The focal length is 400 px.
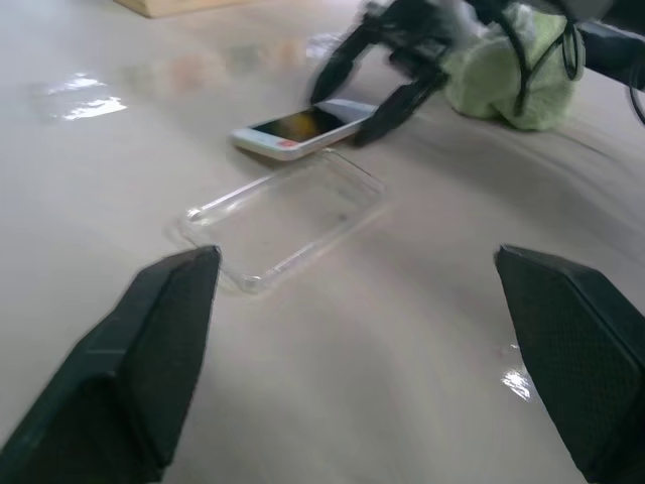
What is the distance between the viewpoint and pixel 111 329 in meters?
0.061

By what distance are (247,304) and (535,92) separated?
319 millimetres

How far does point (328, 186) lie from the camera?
0.794ft

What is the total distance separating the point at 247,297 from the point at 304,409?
54 mm

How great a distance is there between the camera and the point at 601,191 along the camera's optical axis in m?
0.297

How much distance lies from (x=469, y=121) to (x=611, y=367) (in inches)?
13.03

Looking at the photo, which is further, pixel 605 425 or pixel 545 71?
pixel 545 71

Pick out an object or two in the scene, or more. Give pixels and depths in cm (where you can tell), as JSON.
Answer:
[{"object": "phone", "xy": [302, 128]}, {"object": "pale green cloth", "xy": [503, 71], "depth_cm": 32.7}, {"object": "case", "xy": [281, 216], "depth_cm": 21.5}]

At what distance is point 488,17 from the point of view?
0.278 m

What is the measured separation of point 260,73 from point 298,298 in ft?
0.821

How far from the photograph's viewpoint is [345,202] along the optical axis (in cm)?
23.4

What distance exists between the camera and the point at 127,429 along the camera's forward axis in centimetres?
6.1

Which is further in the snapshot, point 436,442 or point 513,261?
point 436,442

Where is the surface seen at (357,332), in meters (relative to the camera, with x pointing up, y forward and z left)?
(-0.037, 0.164, -0.014)

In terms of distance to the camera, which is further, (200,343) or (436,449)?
(436,449)

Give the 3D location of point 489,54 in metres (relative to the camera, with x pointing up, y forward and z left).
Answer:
(0.154, 0.322, -0.135)

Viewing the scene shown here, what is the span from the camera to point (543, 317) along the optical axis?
79mm

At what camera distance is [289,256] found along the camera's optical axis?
19.3 cm
